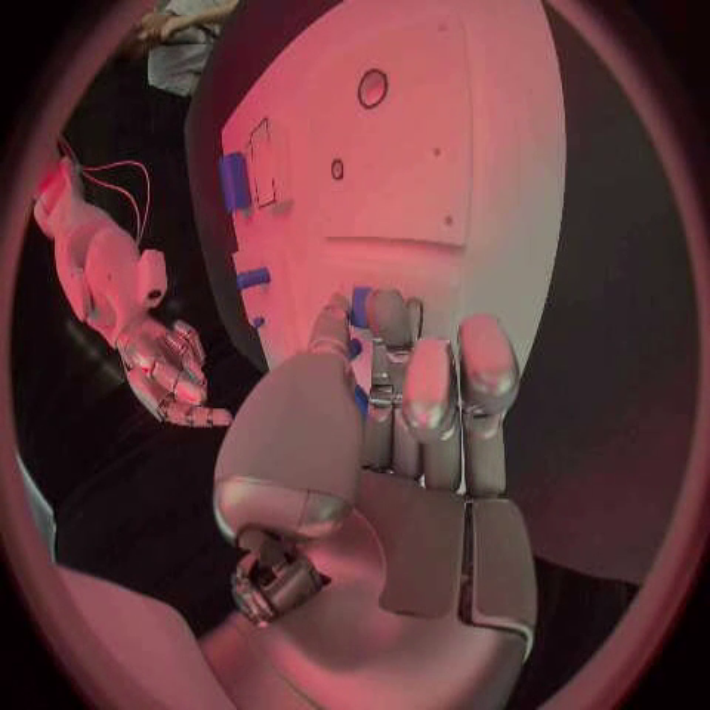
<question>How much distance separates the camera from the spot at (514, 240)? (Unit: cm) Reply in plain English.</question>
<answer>Looking through the camera, the spot at (514, 240) is about 8.0 centimeters away.</answer>
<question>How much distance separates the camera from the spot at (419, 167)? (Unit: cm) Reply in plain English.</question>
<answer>Looking through the camera, the spot at (419, 167) is about 9.2 centimeters away.</answer>
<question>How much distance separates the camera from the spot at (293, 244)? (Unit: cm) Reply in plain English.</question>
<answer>Looking through the camera, the spot at (293, 244) is about 19.8 centimeters away.</answer>
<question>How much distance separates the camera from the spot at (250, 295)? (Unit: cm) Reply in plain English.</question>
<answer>Looking through the camera, the spot at (250, 295) is about 32.1 centimeters away.</answer>
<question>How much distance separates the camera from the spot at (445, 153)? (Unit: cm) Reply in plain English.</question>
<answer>Looking through the camera, the spot at (445, 153) is about 8.0 centimeters away.</answer>
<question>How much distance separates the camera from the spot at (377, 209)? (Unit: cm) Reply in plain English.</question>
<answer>Looking through the camera, the spot at (377, 209) is about 12.0 centimeters away.</answer>
